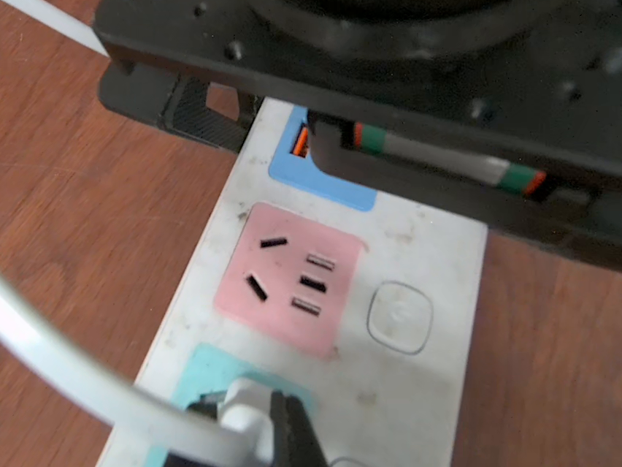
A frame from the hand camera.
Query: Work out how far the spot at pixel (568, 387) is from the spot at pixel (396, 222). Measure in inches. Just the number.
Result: 2.6
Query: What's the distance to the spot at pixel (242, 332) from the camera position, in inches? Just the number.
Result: 5.2
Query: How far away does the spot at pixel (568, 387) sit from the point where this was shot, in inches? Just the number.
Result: 6.2
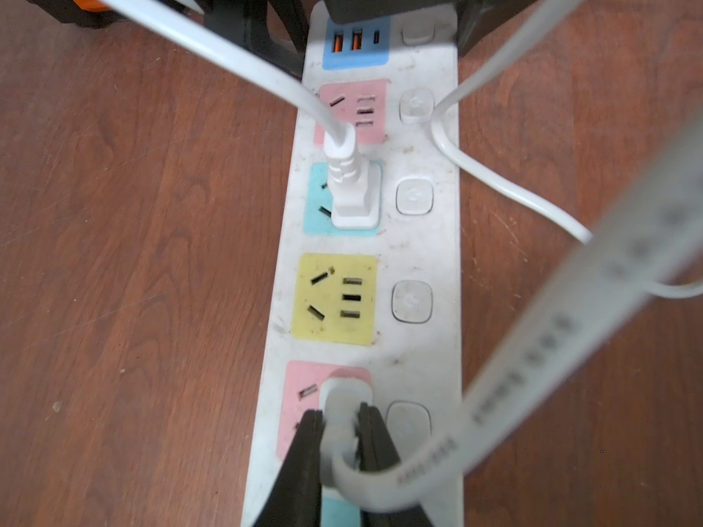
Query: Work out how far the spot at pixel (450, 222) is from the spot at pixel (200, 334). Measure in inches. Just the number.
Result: 5.4
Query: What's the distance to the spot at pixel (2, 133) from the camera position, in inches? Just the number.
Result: 9.2
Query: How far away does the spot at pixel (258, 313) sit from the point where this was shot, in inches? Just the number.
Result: 6.1
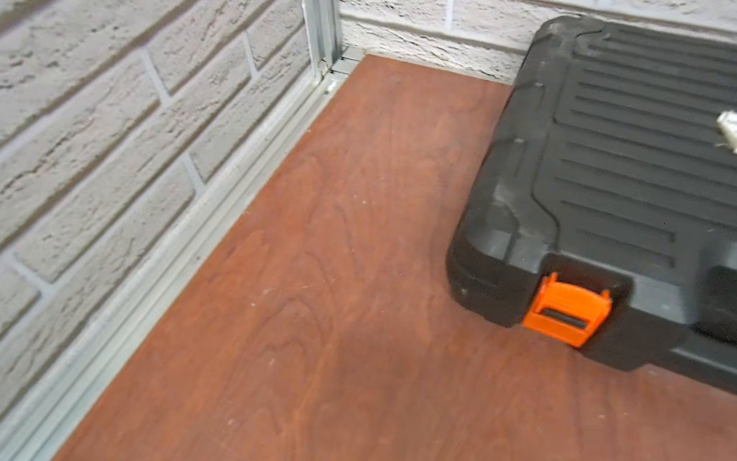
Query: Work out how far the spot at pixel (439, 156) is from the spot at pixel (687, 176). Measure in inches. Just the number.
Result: 7.3
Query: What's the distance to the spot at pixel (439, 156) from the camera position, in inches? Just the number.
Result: 14.4
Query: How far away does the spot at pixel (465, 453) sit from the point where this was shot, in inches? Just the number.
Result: 8.8
